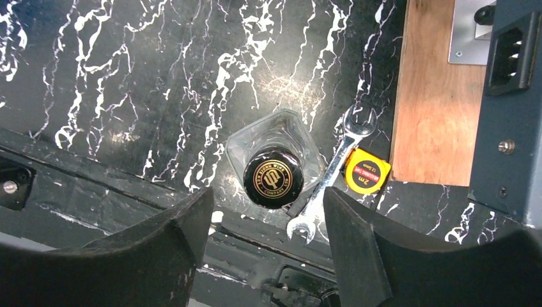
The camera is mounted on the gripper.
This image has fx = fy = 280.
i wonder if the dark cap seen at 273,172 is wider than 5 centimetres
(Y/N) N.
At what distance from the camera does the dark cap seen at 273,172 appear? The depth of the dark cap seen at 273,172 is 13.4 centimetres.
